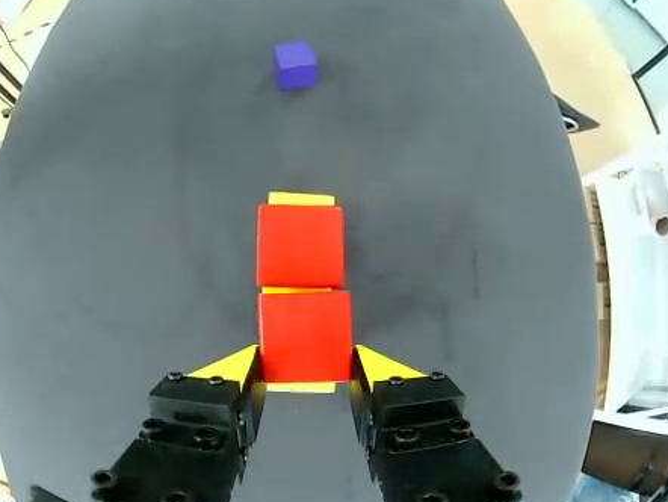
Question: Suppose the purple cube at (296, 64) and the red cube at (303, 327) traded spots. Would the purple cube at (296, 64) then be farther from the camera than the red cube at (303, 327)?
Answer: No.

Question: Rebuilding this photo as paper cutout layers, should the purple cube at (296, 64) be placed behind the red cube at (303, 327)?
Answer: Yes.

